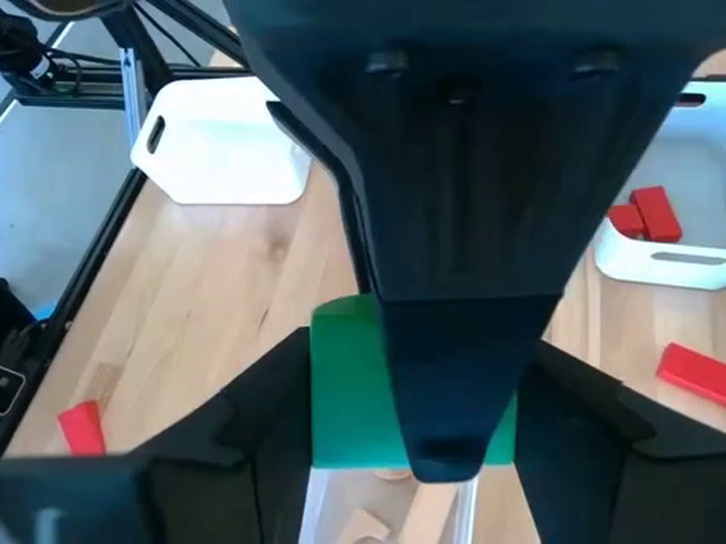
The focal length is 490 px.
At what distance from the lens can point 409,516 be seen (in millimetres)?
399

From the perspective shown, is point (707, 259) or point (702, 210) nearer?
point (707, 259)

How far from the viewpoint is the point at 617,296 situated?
474mm

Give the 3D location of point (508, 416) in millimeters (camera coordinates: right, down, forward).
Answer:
(28, 28, 94)

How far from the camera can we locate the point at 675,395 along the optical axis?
0.424 m

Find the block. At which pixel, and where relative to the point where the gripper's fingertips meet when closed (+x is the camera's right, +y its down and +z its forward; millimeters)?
(331, 384), offset (-16, 3, -19)

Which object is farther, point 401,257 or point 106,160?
point 106,160

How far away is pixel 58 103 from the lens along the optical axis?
769mm

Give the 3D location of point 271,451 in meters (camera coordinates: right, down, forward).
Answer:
(-0.012, 0.023, 0.064)

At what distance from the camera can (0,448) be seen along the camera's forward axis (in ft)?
1.643

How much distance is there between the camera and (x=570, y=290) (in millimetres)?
487

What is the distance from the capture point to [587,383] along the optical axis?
77 mm

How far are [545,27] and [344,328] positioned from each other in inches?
2.43

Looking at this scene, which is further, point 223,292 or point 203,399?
point 223,292

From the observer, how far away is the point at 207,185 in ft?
1.906

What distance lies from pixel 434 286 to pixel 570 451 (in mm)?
35

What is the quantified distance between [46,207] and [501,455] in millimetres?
2211

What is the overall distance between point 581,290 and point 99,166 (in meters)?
2.005
